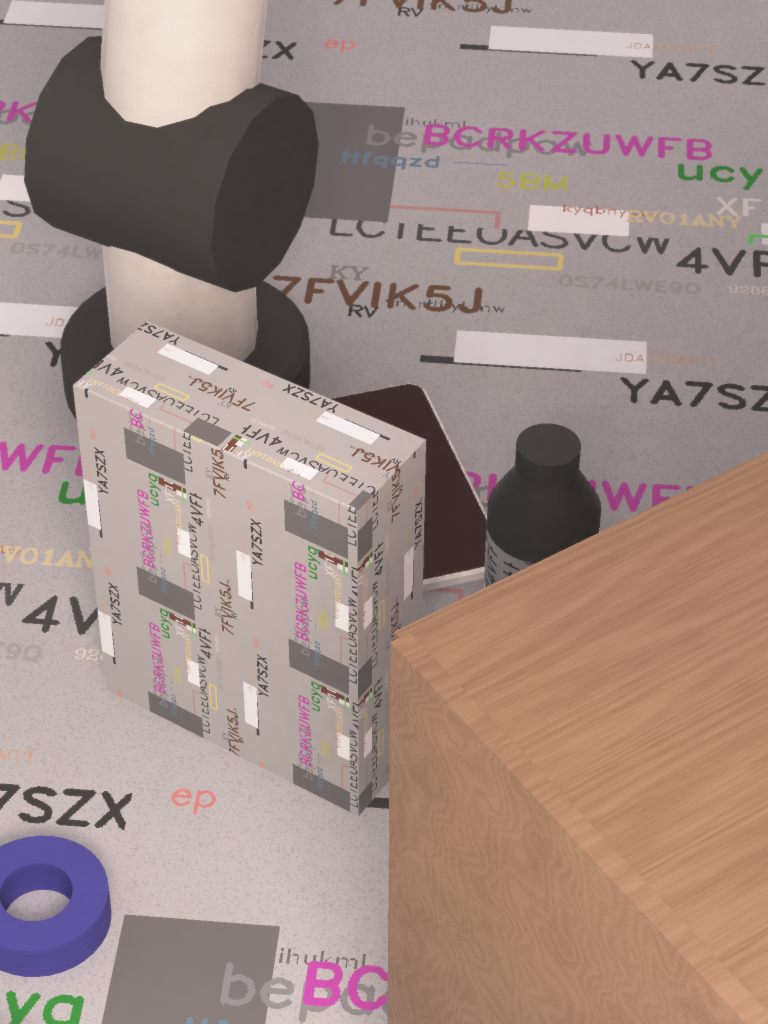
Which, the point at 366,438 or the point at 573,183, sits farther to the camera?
the point at 573,183

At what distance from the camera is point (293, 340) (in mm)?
1319

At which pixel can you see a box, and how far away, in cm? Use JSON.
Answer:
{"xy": [251, 557], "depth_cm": 104.6}

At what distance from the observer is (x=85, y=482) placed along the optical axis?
1.083 metres

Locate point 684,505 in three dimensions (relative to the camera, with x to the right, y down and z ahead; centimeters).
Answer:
(10.1, -0.2, 80.8)

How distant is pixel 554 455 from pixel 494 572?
7.4 centimetres

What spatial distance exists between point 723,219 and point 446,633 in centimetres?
75.2

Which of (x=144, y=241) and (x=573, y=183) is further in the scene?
(x=573, y=183)

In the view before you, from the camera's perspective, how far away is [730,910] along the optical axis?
68.6 centimetres

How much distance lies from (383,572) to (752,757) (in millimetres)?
330

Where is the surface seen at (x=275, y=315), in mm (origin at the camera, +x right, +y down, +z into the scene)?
(-60, -109, 1335)

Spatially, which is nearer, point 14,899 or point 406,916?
point 406,916

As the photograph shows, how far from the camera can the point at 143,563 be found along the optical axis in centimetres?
109.5

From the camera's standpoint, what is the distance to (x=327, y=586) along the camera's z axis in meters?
1.028

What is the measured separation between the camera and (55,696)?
117.4 centimetres

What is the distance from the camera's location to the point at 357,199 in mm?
1474

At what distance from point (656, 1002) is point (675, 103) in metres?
0.950

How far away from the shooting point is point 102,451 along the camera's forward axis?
1061 mm
